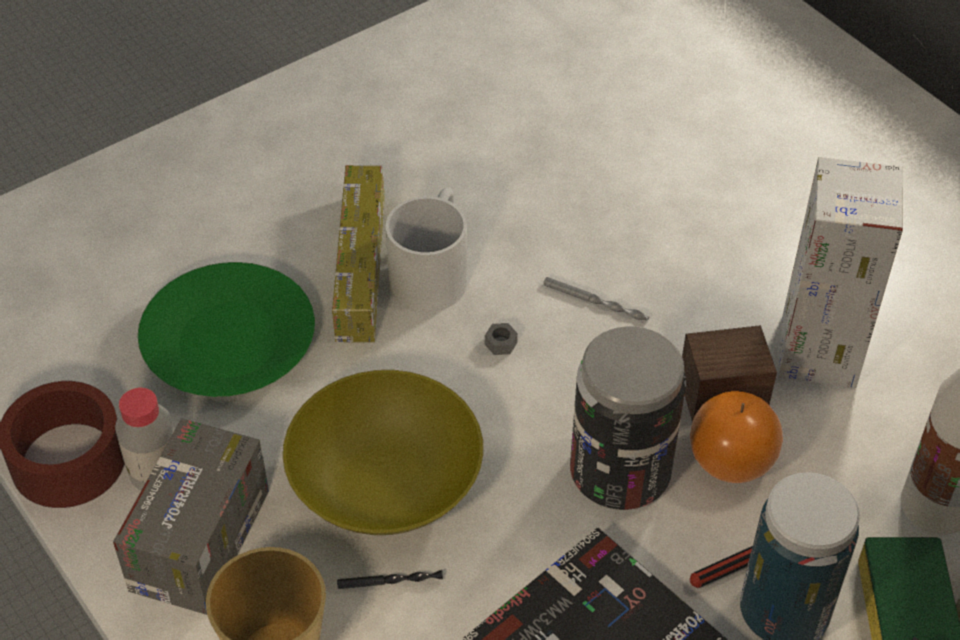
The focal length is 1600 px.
Nearer to camera: the spot at x=319, y=97, or the block @ x=727, y=365? block @ x=727, y=365
Depth of the bottle @ x=142, y=433 from the viewer, in m? Digits only. 1.28
From this vantage point, how far off is the spot at x=106, y=402, in m? Digits only. 1.34
In this picture, how far from the camera is the nut @ x=501, y=332, in m? Digits only. 1.44
How far off is the spot at x=646, y=374 from whoever took this picture, in m? Digits only. 1.23
Give me the range from the camera to the spot at x=216, y=265. [m] Digits only. 1.47
Is the spot at x=126, y=29 at less than 1 m from the camera? True or false? False
Compute the depth of the spot at x=235, y=460 in camera coordinates. [m] Digits only. 1.27
